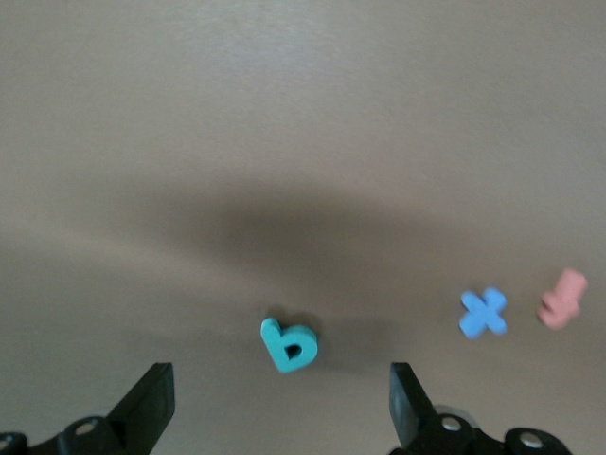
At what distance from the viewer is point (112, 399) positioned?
0.677ft

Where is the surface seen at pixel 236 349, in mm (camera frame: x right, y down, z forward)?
(-39, 66, 205)

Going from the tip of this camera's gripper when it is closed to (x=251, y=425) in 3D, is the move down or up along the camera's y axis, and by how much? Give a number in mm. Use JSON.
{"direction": "down", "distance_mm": 55}

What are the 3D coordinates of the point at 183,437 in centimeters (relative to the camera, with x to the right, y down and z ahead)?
(-7.4, 12.3, 21.8)

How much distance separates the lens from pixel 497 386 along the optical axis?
23.1 cm

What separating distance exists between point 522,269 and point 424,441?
148 mm

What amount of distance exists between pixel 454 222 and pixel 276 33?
0.13 metres

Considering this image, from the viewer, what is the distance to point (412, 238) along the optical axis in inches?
7.71

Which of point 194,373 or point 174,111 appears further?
point 194,373

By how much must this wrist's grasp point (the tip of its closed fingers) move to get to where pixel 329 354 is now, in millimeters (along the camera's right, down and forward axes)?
(24, 8, 47)

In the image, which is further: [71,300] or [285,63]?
[71,300]

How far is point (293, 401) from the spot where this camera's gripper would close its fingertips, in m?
0.07

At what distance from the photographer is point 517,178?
0.628ft

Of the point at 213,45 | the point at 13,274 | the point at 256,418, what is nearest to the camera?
the point at 213,45

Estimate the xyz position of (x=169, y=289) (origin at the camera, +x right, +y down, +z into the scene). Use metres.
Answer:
(-0.071, 0.030, 0.191)

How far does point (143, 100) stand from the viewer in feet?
0.54

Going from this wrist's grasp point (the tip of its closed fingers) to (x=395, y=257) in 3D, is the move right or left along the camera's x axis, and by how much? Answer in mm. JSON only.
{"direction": "right", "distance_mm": 59}

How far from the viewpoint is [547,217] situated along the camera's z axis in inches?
7.87

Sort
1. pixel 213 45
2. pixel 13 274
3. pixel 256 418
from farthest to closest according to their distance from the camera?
pixel 256 418, pixel 13 274, pixel 213 45

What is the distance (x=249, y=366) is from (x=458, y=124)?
171 mm

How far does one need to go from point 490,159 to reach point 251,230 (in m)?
0.13

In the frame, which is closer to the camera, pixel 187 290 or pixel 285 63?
pixel 285 63

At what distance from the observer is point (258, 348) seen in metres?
0.21

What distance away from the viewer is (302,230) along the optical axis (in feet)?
0.62

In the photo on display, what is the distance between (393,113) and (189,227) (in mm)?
114

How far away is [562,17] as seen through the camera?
170 millimetres

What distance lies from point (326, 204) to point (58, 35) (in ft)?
0.45
